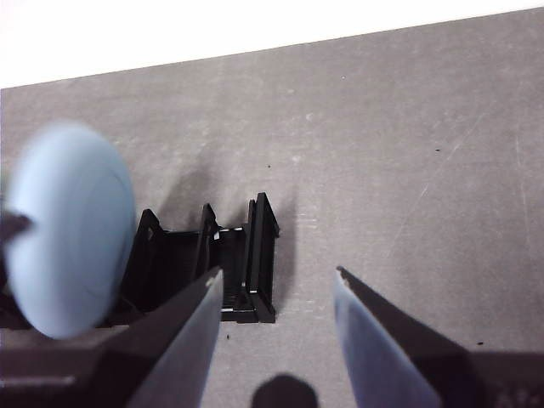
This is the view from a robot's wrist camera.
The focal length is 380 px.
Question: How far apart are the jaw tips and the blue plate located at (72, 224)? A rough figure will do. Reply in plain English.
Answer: That's about 24cm.

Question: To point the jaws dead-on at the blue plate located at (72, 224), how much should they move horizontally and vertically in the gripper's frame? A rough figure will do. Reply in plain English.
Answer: It's 16cm to the left and 5cm down.

